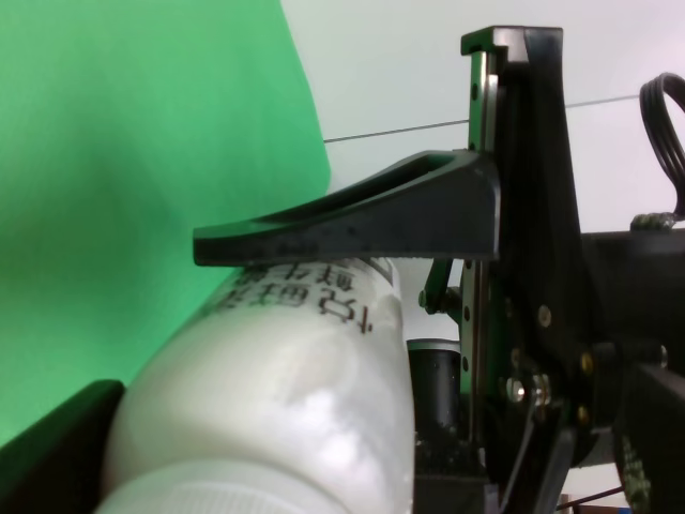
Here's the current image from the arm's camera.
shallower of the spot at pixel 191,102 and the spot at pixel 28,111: The spot at pixel 28,111
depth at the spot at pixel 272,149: 60.8cm
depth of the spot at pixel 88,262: 37.7cm
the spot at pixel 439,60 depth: 68.7cm
